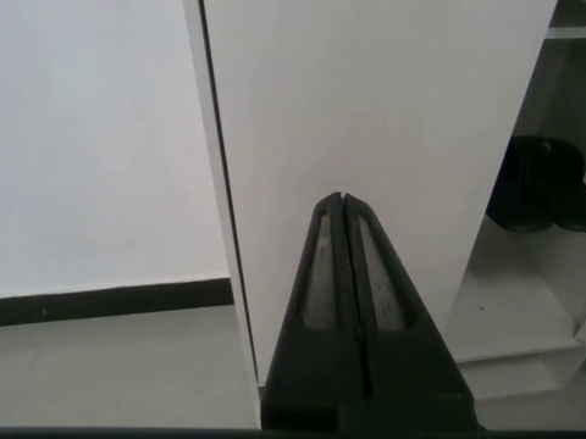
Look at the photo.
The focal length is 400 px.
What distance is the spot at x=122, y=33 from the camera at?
52.7 centimeters

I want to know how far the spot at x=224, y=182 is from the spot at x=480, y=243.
59.4 centimeters

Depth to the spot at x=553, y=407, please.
66.2 centimeters

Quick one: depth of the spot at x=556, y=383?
66.5 centimeters

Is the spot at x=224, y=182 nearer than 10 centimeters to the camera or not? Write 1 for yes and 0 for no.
0

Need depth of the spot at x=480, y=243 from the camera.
74.2 centimeters

